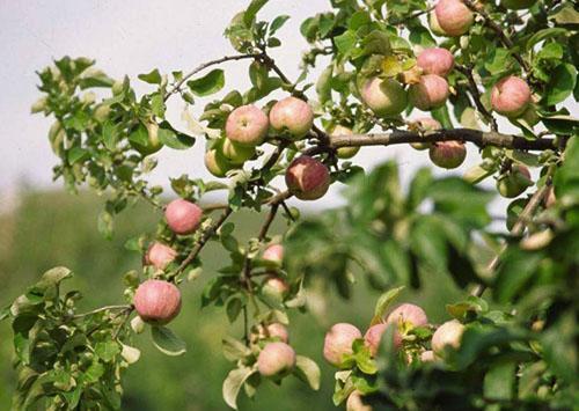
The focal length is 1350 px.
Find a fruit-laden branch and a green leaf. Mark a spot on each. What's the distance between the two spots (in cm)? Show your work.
Fruit-laden branch: pixel (441, 136), depth ≈ 196.0 cm
Green leaf: pixel (207, 83), depth ≈ 200.5 cm
Gap across the image ≈ 35.2 cm
Depth gap = 200.5 - 196.0 = 4.5 cm
Distance = √(gap across the image² + depth gap²) = √(35.2² + 4.5²) = 35.5 cm
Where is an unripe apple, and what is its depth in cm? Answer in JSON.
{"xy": [156, 301], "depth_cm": 198.2}
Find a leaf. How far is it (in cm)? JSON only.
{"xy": [385, 305], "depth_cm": 192.1}
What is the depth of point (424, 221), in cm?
131.6
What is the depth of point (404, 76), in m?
1.913
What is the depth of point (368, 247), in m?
1.308
